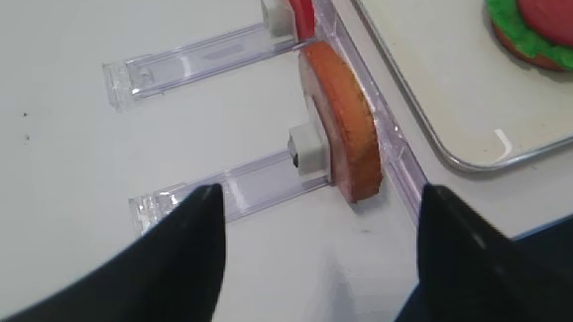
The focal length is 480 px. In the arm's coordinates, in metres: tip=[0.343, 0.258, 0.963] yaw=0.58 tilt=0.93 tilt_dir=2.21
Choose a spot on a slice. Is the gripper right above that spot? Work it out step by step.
Slice: at (329, 82)
Spot straight below the gripper: (343, 312)
Error right in the picture: about -0.001 m
Error up in the picture: about 0.097 m
Picture right, in the arm's axes = (cos(yaw), sin(yaw)) = (cos(0.58), sin(0.58)) = (0.836, 0.548)
Picture up, in the arm's axes = (-sin(yaw), cos(yaw)) = (-0.548, 0.836)
Move = error right * picture right + error up * picture up = -0.001 * (0.836, 0.548) + 0.097 * (-0.548, 0.836) = (-0.054, 0.081) m
Target = tip + move = (0.343, 0.258) + (-0.054, 0.081) = (0.289, 0.339) m
Distance to move = sqrt((-0.054)^2 + 0.081^2) = 0.097 m
Lined up (within 0.02 m)? 0.097 >= 0.02, so no
